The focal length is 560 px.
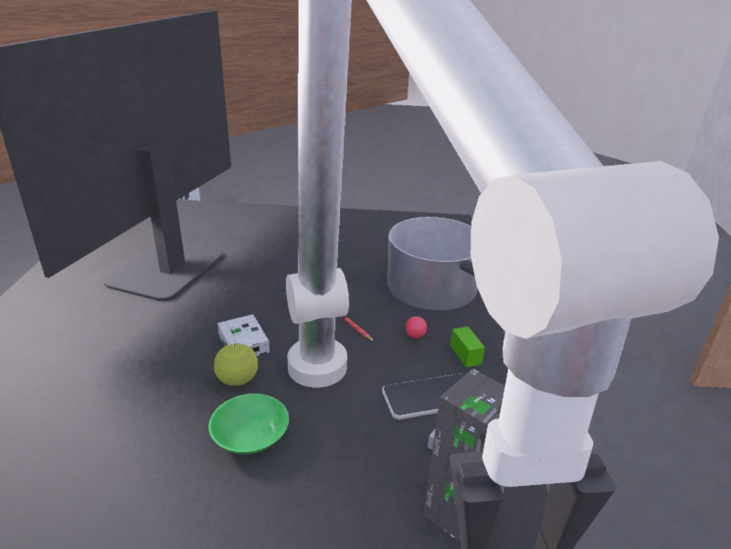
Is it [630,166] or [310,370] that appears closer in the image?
[630,166]

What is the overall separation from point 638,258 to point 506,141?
9.0 centimetres

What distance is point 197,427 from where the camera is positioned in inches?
33.30

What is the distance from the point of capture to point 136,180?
1.080 m

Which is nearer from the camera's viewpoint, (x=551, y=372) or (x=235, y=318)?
(x=551, y=372)

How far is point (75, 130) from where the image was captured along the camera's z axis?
0.918 meters

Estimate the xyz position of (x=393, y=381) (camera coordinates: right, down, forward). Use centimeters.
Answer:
(4.7, 18.0, 95.1)

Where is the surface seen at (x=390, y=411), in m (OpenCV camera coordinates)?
(0.040, 0.215, 0.885)

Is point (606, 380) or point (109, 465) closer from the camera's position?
point (606, 380)

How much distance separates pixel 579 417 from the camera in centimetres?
29.9

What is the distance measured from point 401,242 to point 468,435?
67.5 cm

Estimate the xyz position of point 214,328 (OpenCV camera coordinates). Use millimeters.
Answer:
(-285, 102, 1057)

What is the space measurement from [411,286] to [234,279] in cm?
38.4

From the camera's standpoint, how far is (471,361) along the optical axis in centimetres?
98.4

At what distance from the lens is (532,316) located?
0.832ft

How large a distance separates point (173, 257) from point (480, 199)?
1.025 m

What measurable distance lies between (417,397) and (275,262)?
52.3cm

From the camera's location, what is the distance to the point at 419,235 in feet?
4.140

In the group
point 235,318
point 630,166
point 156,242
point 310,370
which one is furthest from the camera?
point 156,242

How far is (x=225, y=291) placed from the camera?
116.9 centimetres

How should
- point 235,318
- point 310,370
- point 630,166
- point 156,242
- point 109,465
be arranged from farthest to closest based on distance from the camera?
point 156,242 > point 235,318 > point 310,370 > point 109,465 > point 630,166

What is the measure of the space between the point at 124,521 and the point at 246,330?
0.378m

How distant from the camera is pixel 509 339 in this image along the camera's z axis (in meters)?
0.299
